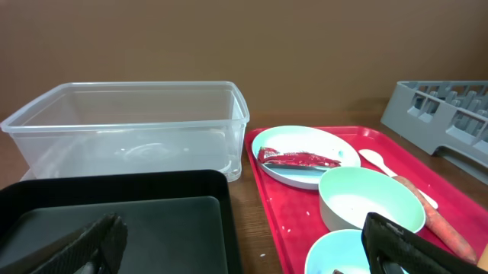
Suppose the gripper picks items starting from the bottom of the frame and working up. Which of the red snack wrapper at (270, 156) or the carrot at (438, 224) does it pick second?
the red snack wrapper
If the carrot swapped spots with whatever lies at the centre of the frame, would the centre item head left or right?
right
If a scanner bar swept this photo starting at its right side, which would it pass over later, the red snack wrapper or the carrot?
the red snack wrapper
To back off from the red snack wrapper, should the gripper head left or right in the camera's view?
left
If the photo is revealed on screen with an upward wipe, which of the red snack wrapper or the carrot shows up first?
the carrot
